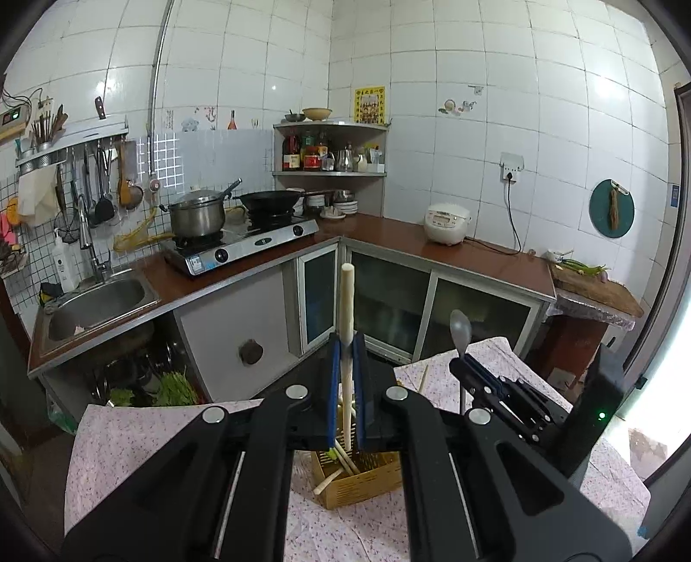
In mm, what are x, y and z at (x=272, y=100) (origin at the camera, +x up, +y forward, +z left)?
(1113, 1384, 457)

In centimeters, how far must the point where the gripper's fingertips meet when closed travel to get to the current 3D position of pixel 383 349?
144.1

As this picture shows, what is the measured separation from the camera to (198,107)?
102.5cm

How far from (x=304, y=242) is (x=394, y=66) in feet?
4.451

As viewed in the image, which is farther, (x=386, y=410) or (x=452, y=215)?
(x=452, y=215)

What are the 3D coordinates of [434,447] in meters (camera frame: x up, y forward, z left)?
(-0.043, 0.054, -0.023)

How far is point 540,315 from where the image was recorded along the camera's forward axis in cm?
88.0

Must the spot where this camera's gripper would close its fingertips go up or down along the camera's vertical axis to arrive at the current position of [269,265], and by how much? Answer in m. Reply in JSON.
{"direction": "up", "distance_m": 0.078}

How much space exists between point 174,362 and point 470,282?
1392 mm

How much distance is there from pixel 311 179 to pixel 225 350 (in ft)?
4.254

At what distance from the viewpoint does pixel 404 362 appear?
1421 mm

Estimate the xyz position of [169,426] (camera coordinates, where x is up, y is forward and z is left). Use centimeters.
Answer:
(-27.3, 35.1, 31.9)

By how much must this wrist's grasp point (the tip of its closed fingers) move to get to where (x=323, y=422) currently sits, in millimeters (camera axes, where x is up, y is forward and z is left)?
(-9, -60, 6)

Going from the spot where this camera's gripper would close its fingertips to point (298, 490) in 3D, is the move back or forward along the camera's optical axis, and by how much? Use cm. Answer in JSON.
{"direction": "forward", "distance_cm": 16.4}

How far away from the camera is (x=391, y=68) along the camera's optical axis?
1.389 meters

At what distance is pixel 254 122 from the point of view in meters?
1.350

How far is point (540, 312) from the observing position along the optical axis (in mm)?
880

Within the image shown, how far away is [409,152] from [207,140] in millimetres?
1222

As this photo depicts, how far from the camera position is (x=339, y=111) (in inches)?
68.23

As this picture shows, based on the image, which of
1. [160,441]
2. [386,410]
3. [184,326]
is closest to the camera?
[386,410]

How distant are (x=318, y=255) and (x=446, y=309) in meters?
0.671

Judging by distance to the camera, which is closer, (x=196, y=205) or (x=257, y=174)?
(x=196, y=205)

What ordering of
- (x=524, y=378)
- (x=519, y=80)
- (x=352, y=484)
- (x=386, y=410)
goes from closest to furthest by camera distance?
(x=386, y=410), (x=352, y=484), (x=524, y=378), (x=519, y=80)

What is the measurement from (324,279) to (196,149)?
982 mm

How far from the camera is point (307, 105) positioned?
162.5 cm

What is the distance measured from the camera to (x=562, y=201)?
1097mm

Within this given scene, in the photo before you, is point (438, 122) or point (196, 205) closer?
point (196, 205)
